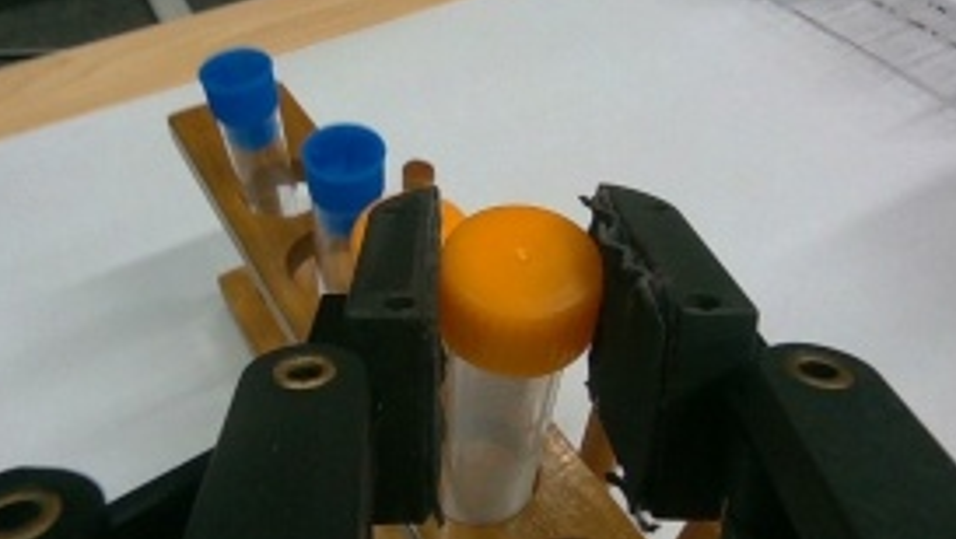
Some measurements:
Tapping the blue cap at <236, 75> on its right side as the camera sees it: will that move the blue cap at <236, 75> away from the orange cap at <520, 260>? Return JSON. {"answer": "yes"}
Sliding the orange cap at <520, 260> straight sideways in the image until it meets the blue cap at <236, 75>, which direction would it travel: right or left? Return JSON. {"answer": "left"}
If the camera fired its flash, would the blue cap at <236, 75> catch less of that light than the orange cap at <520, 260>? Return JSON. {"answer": "yes"}
